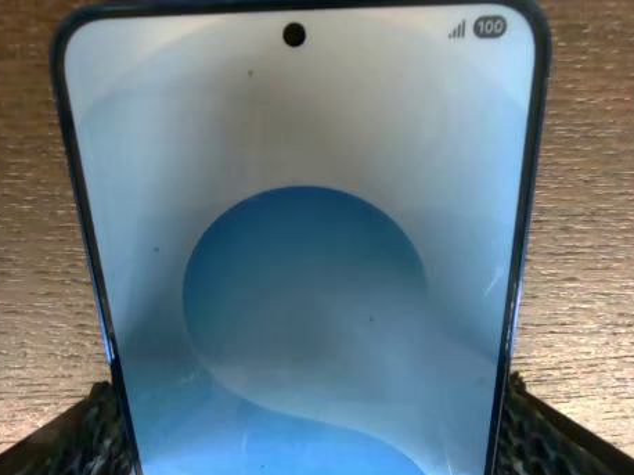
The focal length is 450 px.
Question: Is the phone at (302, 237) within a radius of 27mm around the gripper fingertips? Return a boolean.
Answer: false

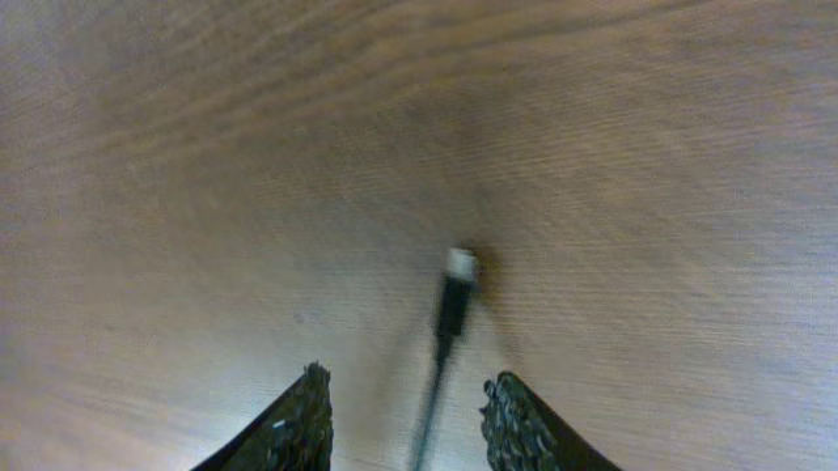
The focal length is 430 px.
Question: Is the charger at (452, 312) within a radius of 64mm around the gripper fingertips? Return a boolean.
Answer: true

